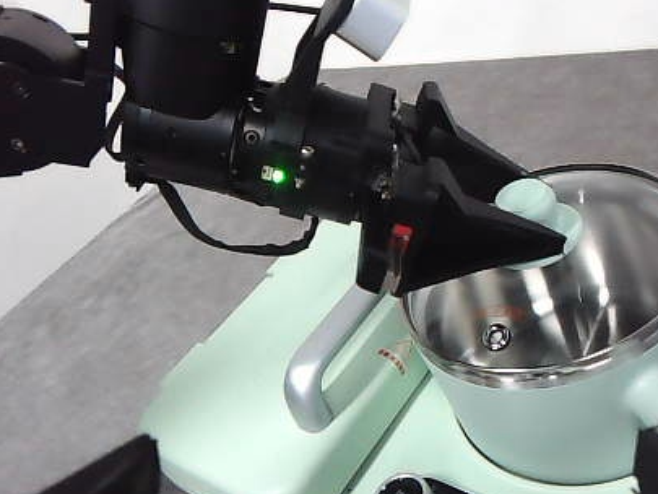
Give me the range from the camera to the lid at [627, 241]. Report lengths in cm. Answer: approx. 38 cm
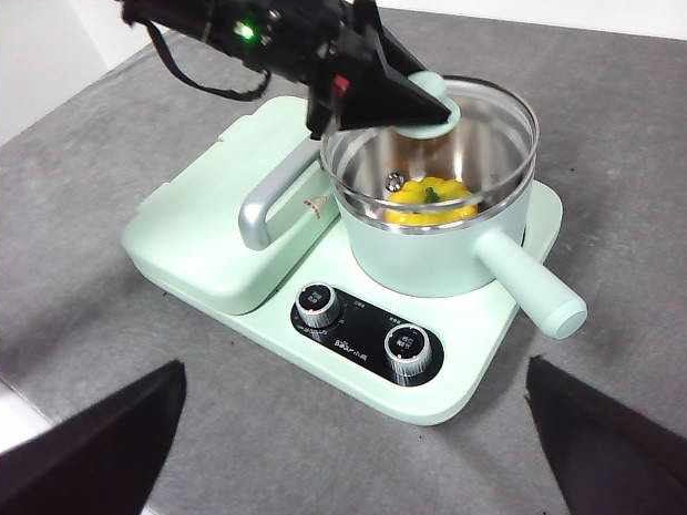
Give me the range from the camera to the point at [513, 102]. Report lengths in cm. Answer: approx. 38 cm
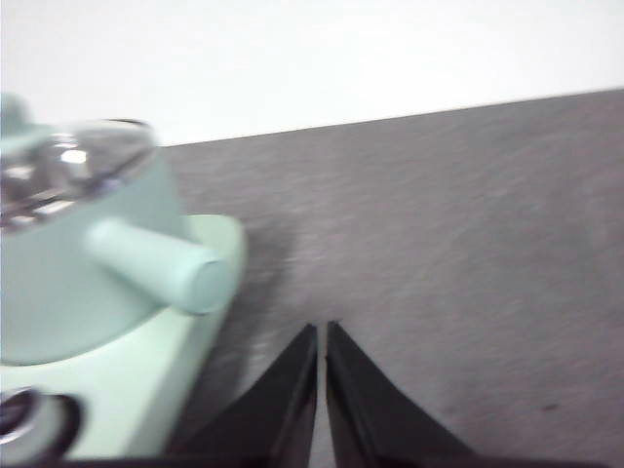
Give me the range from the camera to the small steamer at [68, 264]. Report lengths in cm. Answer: approx. 23 cm
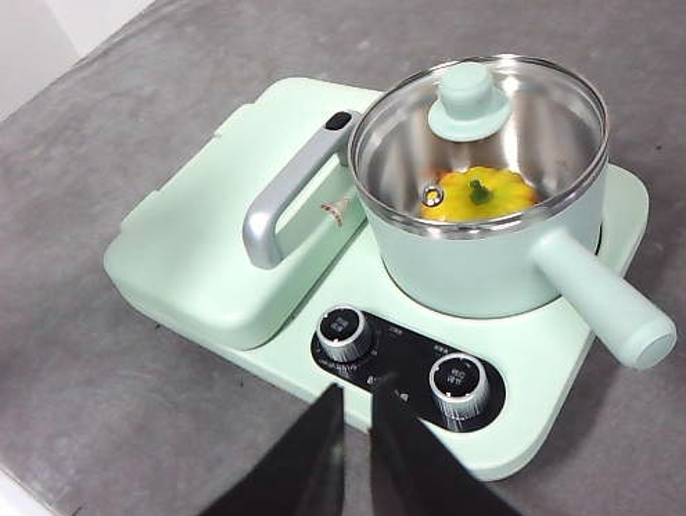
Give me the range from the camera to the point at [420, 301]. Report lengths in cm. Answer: approx. 42 cm
